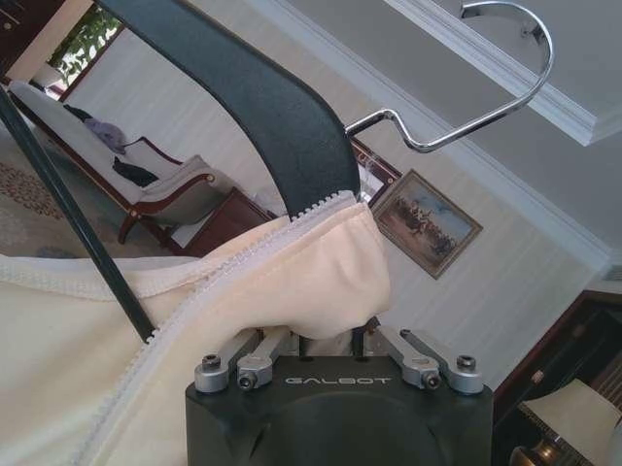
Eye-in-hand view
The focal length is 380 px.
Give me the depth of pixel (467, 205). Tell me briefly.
Approximately 3.38m.
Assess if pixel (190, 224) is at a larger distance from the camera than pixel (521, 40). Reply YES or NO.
YES
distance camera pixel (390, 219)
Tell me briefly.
Estimated at 3.43m.
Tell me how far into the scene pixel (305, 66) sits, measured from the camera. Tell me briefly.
Close to 3.62m.
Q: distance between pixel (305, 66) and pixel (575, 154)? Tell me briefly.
Around 2.38m, point to point.
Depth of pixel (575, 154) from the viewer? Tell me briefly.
Approximately 2.50m.
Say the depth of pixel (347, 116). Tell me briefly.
The camera is 3.52m from pixel (347, 116).
